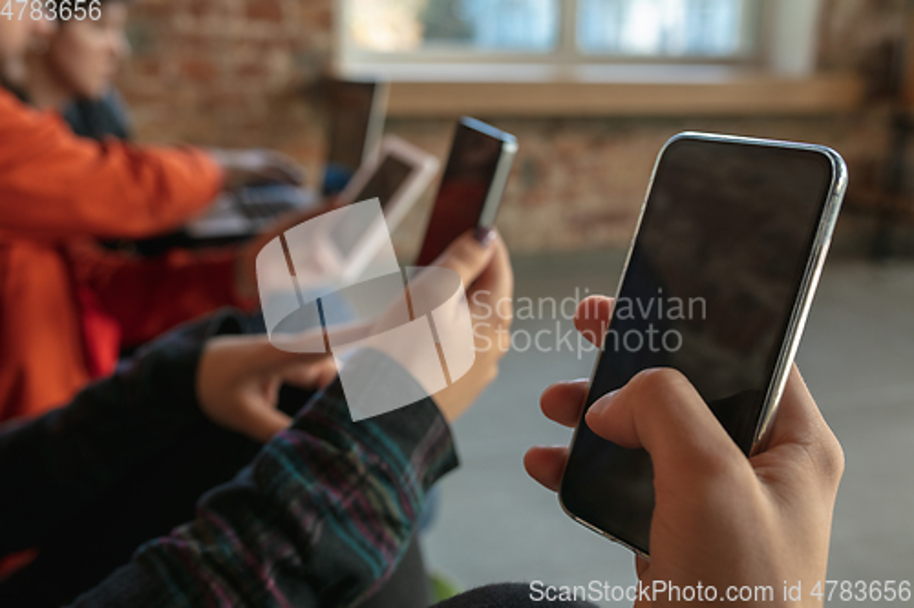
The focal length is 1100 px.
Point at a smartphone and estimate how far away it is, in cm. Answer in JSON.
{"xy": [710, 302], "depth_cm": 39.6}
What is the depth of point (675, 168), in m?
0.420
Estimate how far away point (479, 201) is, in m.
0.535
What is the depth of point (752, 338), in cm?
38.0
